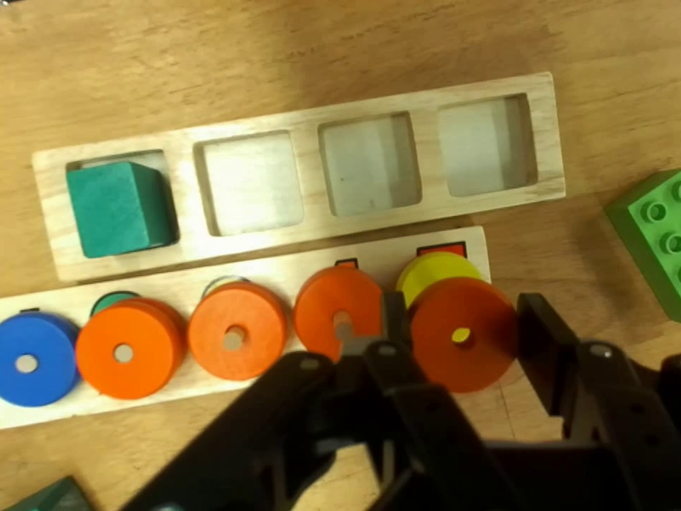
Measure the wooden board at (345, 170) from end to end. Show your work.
Real size ≈ 21.0 cm
Edges: (44, 218), (559, 136)
Size in the image = √((559 − 44)² + (218 − 136)²) = 521 px
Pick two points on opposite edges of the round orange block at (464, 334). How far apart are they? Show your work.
Real size ≈ 3.6 cm
Edges: (464, 277), (464, 392)
Size in the image = 392 − 277 = 115 px
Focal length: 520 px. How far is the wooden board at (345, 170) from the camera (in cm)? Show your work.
Distance = focal length × real size / size in the image = 520 × 21.0 / 521 = 21.0 cm
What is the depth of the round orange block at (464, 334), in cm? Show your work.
Distance = focal length × real size / size in the image = 520 × 3.6 / 115 = 16.3 cm
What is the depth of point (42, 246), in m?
0.219
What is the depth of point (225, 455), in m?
0.090
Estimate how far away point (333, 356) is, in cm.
20.0
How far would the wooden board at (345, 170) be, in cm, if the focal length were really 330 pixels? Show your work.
Distance = focal length × real size / size in the image = 330 × 21.0 / 521 = 13.3 cm
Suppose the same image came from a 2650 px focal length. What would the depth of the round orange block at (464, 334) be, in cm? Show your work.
Distance = focal length × real size / size in the image = 2650 × 3.6 / 115 = 83.0 cm
